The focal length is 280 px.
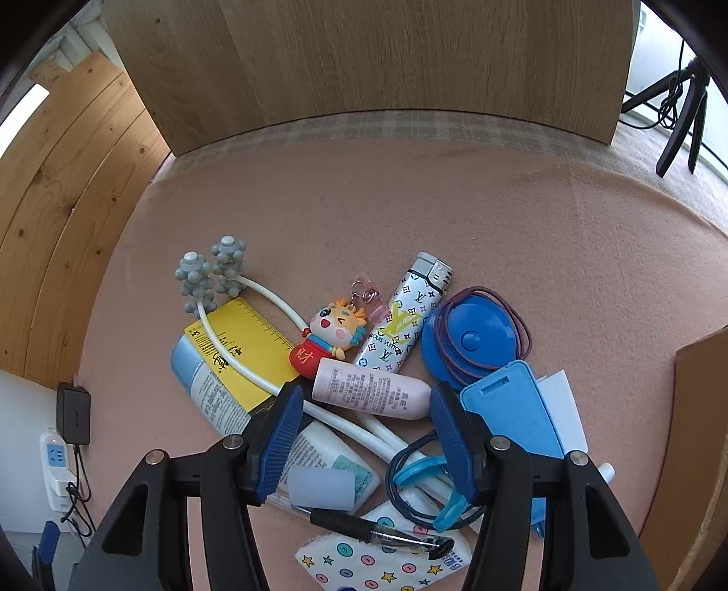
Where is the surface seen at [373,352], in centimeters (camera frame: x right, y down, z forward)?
(0.4, 1.9, 13.9)

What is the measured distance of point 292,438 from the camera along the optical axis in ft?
0.321

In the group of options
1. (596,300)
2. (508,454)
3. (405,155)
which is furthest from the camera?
(405,155)

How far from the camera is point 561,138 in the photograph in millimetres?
173

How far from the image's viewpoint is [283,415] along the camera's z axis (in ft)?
0.298

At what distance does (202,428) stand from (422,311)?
16.1 centimetres

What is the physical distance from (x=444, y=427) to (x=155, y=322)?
23.5cm

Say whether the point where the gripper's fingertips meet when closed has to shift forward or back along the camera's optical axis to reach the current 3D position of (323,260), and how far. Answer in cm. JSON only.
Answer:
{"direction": "forward", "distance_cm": 4.5}

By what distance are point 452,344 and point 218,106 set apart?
0.340 m

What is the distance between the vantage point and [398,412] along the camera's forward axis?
123mm

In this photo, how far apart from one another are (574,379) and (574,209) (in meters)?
0.119

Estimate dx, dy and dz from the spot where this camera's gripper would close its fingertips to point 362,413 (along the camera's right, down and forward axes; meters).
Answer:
(-0.002, 0.011, 0.000)

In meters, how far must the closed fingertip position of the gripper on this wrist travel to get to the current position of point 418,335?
0.039

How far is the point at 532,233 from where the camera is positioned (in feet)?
0.493

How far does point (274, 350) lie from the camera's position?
151mm

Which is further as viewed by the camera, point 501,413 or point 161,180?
point 161,180

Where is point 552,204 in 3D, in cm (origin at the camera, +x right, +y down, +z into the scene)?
(13.1, -7.7, 15.3)

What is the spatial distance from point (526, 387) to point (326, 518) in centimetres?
10.6

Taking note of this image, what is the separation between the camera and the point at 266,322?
0.167 metres

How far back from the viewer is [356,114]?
0.223 metres

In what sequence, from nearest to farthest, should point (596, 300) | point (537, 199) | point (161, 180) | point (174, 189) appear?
point (596, 300) → point (537, 199) → point (174, 189) → point (161, 180)

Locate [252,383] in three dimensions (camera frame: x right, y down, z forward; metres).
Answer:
(-0.057, 0.035, 0.132)

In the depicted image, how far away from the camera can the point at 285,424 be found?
3.57 inches

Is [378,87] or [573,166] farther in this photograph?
[378,87]

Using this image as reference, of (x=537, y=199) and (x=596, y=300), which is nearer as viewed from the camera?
(x=596, y=300)

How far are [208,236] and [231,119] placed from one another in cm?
16.3

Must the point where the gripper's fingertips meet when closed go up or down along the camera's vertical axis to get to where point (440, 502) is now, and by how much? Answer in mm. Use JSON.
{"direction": "down", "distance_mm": 54}
